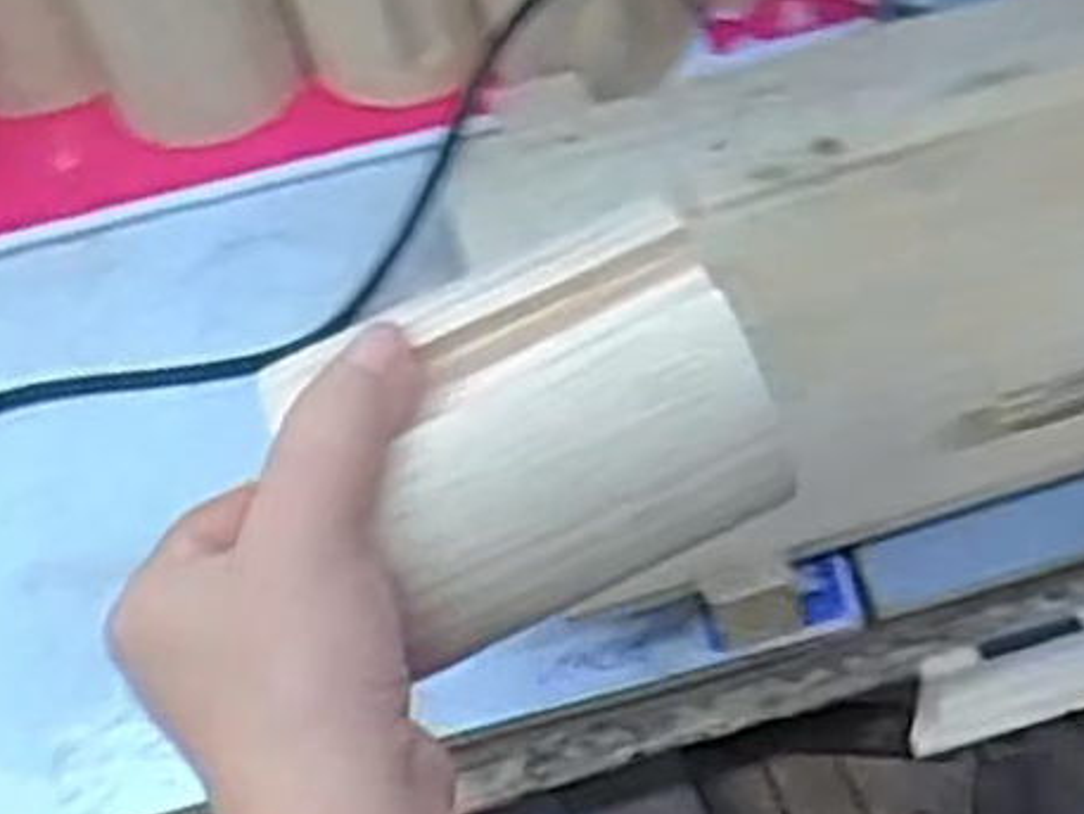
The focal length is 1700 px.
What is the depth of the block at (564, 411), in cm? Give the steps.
Edges: (378, 527), (756, 359)
True size ≈ 9.2 cm
Apparent size = sqrt((756 - 378)^2 + (527 - 359)^2) = 414 px
Depth = focal length * true size / apparent size = 1700 * 9.2 / 414 = 37.8 cm
